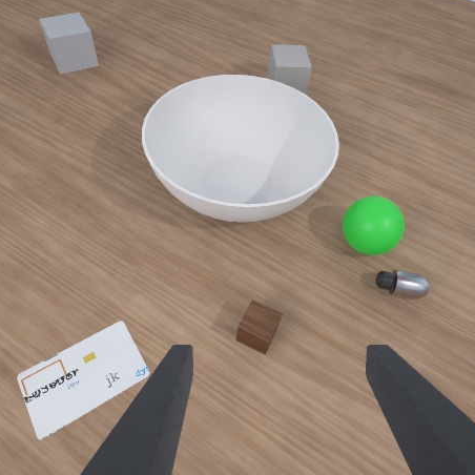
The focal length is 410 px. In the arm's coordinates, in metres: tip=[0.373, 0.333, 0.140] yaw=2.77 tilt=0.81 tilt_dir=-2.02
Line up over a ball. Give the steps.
Ball: pixel (373, 225)
Where the gripper would land if lowered straight down: (239, 459)
Gap right in the image ~ 0.116 m
Gap up in the image ~ 0.177 m
Image right, in the arm's axes = (cos(yaw), sin(yaw)) = (cos(2.77), sin(2.77)) = (-0.932, 0.363)
Image up, in the arm's axes = (-sin(yaw), cos(yaw)) = (-0.363, -0.932)
Move = gap right * image right + gap up * image up = 0.116 * (-0.932, 0.363) + 0.177 * (-0.363, -0.932) = (-0.172, -0.123) m
New position = tip + move = (0.373, 0.333) + (-0.172, -0.123) = (0.201, 0.210) m
Distance to move = sqrt((-0.172)**2 + (-0.123)**2) = 0.211 m
Lined up before the move (within 0.02 m)? 0.211 >= 0.02, so no
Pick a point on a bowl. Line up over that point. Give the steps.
Bowl: pixel (240, 146)
Where the gripper would land if lowered straight down: (239, 459)
Gap right in the image ~ -0.003 m
Gap up in the image ~ 0.318 m
Image right, in the arm's axes = (cos(yaw), sin(yaw)) = (cos(2.77), sin(2.77)) = (-0.932, 0.363)
Image up, in the arm's axes = (-sin(yaw), cos(yaw)) = (-0.363, -0.932)
Move = gap right * image right + gap up * image up = -0.003 * (-0.932, 0.363) + 0.318 * (-0.363, -0.932) = (-0.113, -0.297) m
New position = tip + move = (0.373, 0.333) + (-0.113, -0.297) = (0.260, 0.036) m
Distance to move = sqrt((-0.113)**2 + (-0.297)**2) = 0.318 m
Lined up before the move (within 0.02 m)? 0.318 >= 0.02, so no
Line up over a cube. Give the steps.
Cube: pixel (257, 327)
Where the gripper would land if lowered straight down: (239, 459)
Gap right in the image ~ 0.012 m
Gap up in the image ~ 0.087 m
Image right, in the arm's axes = (cos(yaw), sin(yaw)) = (cos(2.77), sin(2.77)) = (-0.932, 0.363)
Image up, in the arm's axes = (-sin(yaw), cos(yaw)) = (-0.363, -0.932)
Move = gap right * image right + gap up * image up = 0.012 * (-0.932, 0.363) + 0.087 * (-0.363, -0.932) = (-0.043, -0.077) m
New position = tip + move = (0.373, 0.333) + (-0.043, -0.077) = (0.330, 0.256) m
Distance to move = sqrt((-0.043)**2 + (-0.077)**2) = 0.088 m
Lined up before the move (within 0.02 m)? 0.088 >= 0.02, so no
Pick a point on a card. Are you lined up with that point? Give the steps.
Card: pixel (81, 378)
Where the gripper would land if lowered straight down: (239, 459)
Gap right in the image ~ -0.123 m
Gap up in the image ~ 0.053 m
Image right, in the arm's axes = (cos(yaw), sin(yaw)) = (cos(2.77), sin(2.77)) = (-0.932, 0.363)
Image up, in the arm's axes = (-sin(yaw), cos(yaw)) = (-0.363, -0.932)
Move = gap right * image right + gap up * image up = -0.123 * (-0.932, 0.363) + 0.053 * (-0.363, -0.932) = (0.095, -0.094) m
New position = tip + move = (0.373, 0.333) + (0.095, -0.094) = (0.468, 0.239) m
Distance to move = sqrt(0.095**2 + (-0.094)**2) = 0.134 m
Lined up (within 0.02 m)? 0.134 >= 0.02, so no
